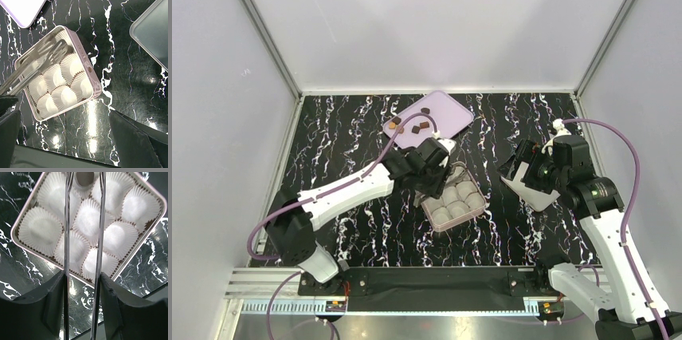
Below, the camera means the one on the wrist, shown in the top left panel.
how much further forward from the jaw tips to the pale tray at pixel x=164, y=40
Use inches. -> 7.4 inches
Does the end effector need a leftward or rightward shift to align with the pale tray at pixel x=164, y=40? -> right
